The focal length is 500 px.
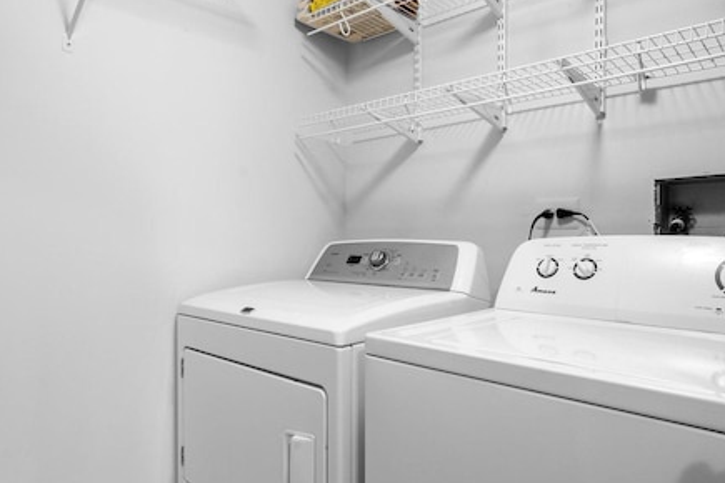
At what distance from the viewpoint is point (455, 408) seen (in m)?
0.93

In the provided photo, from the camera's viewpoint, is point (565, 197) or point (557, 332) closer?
point (557, 332)

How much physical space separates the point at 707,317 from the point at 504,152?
0.89 meters

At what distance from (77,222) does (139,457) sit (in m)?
0.78

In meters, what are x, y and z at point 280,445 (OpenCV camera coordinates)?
(-0.21, 0.51, 1.22)

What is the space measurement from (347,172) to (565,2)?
1.08 metres

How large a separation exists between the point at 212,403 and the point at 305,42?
153cm

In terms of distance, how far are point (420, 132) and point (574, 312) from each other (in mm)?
1020

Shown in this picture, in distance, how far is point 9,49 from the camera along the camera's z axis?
1.26m

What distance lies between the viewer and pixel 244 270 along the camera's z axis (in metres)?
1.87

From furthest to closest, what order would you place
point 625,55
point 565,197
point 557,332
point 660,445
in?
1. point 565,197
2. point 625,55
3. point 557,332
4. point 660,445

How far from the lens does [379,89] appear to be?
7.26 ft

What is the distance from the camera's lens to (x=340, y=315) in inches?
47.7

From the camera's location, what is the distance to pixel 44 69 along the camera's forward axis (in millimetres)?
1326

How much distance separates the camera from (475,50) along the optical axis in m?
1.91

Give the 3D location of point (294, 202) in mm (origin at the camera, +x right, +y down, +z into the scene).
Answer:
(-296, -166, 2074)

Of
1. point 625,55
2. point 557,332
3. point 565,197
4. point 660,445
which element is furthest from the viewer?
point 565,197

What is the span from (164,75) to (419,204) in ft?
3.55

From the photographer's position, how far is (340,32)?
213cm

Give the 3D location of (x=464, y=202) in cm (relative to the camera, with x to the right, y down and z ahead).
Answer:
(38, -15, 194)

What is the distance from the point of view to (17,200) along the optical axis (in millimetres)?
1279

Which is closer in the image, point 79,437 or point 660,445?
point 660,445

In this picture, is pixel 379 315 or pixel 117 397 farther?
pixel 117 397
